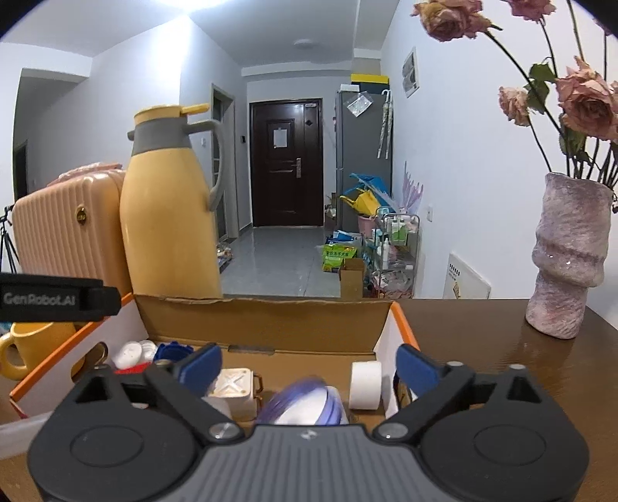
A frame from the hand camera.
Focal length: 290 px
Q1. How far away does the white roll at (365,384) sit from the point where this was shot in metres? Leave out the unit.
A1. 0.226

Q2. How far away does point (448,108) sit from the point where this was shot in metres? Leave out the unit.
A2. 1.159

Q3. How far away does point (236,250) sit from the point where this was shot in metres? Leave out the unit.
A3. 3.550

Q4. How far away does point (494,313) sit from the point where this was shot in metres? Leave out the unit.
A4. 0.405

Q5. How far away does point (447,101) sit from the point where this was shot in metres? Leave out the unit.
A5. 1.141

